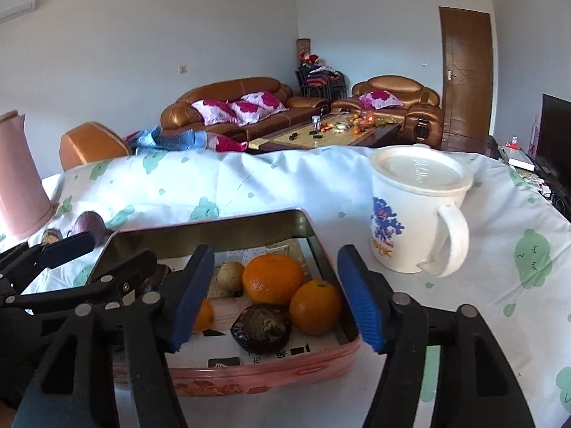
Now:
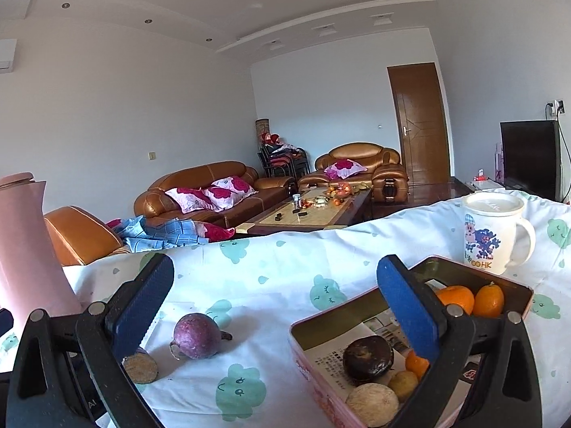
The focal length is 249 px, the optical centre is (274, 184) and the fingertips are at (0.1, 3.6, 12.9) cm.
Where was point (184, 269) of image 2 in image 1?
[115, 175]
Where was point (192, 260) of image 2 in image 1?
[122, 169]
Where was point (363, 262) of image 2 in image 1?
[248, 194]
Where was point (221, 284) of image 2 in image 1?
[133, 191]
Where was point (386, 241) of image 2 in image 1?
[283, 176]
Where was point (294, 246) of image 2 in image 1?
[195, 165]
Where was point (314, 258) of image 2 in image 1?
[206, 179]
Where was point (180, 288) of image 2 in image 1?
[108, 192]
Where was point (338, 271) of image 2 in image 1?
[222, 196]
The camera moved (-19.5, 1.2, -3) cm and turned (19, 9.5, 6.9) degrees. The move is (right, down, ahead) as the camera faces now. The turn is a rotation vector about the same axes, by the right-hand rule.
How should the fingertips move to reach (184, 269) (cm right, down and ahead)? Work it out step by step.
Same point in image 1: (115, 175)
Lens distortion: too large to triangulate
Estimated depth ≈ 32.9 cm
Right of the camera ≈ -13.0 cm
Down from the camera ≈ 12.2 cm
Offset = (right, down, depth) - fingertips = (-13.0, 12.2, 32.9) - (0.1, 3.6, 12.9) = (-13.1, 8.6, 20.0) cm
Between the fingers? no
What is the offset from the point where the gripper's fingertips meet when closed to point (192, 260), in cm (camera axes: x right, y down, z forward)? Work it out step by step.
Same point in image 1: (122, 169)
Lens distortion: too large to triangulate
Estimated depth ≈ 33.8 cm
Right of the camera ≈ -12.0 cm
Down from the camera ≈ 11.1 cm
Offset = (right, down, depth) - fingertips = (-12.0, 11.1, 33.8) - (0.1, 3.6, 12.9) = (-12.1, 7.5, 20.9) cm
Between the fingers? no
